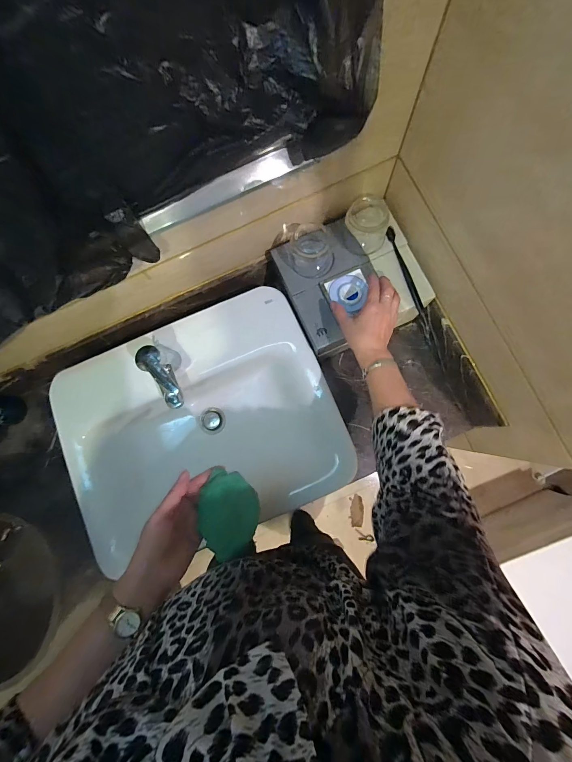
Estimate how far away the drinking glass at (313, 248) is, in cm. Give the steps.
Opposite edges: (310, 224), (310, 278)
True span ≈ 10.4 cm
Span in the image = 278 - 224 = 54 px
Focal length ≈ 310 px
Depth = focal length * true span / span in the image = 310 * 10.4 / 54 = 59.7 cm
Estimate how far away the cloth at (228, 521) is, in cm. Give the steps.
Opposite edges: (219, 468), (219, 563)
True span ≈ 12.9 cm
Span in the image = 563 - 468 = 95 px
Depth = focal length * true span / span in the image = 310 * 12.9 / 95 = 42.1 cm
